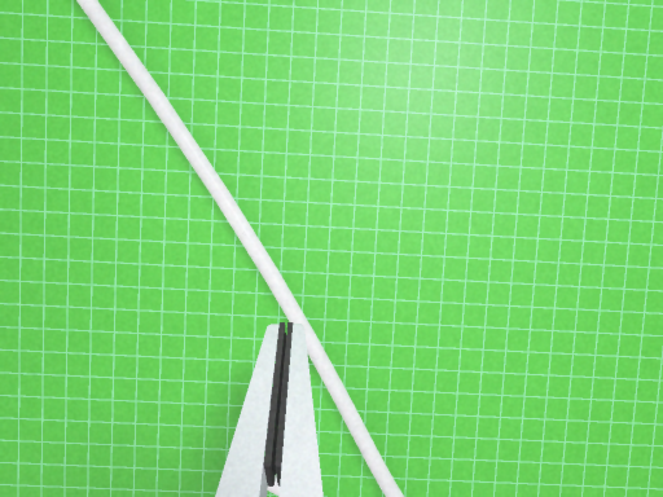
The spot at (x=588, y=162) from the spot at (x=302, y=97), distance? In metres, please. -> 0.120 m.
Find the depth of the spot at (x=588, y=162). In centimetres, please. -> 17.3 cm.
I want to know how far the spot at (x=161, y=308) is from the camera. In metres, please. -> 0.173 m.
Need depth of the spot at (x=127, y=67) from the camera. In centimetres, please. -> 16.1 cm.
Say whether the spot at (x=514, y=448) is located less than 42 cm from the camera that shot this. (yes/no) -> Yes.
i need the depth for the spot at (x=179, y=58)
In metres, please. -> 0.167 m.
